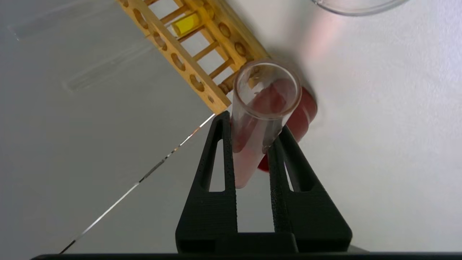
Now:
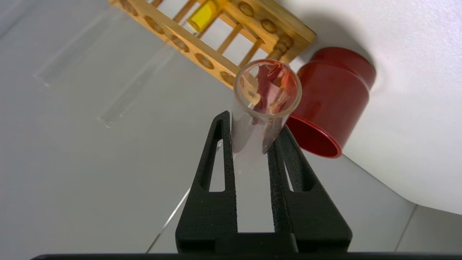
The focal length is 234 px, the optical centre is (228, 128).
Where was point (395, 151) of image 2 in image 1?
[325, 182]
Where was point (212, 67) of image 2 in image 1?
[184, 69]
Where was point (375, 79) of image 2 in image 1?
[316, 114]
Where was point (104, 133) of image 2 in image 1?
[57, 111]
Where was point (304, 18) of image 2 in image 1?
[269, 50]
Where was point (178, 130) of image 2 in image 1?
[136, 125]
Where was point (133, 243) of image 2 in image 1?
[56, 233]
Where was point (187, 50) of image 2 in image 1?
[165, 49]
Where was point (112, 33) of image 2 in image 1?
[94, 18]
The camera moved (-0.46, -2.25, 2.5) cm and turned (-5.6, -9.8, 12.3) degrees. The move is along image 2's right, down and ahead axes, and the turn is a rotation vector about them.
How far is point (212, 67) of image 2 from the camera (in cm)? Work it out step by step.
In image 1: (184, 69)
Lens distortion: small
With the camera's turn undone = (184, 69) rotated by (5.6, 9.8, -12.3) degrees = (210, 52)
Shift in y = 52 - 67 = -15 px
Pixels from centre = 52 - 128 = -76 px
Depth = (focal length * move down - pixels from centre * move ahead) / shift = (234 * (-2.25) - (-76) * 2.5) / (-15) = (-526.5 - (-190)) / (-15) = -336.5 / (-15) = 22.4 cm
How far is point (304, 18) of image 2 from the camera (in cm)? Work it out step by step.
In image 1: (269, 50)
Lens distortion: small
With the camera's turn undone = (269, 50) rotated by (5.6, 9.8, -12.3) degrees = (292, 8)
Shift in x = 292 - 304 = -12 px
Pixels from centre = 292 - 228 = 64 px
Depth = (focal length * move right - pixels from centre * move ahead) / shift = (234 * (-0.46) - 64 * 2.5) / (-12) = (-107.64 - 160) / (-12) = -267.64 / (-12) = 22.3 cm
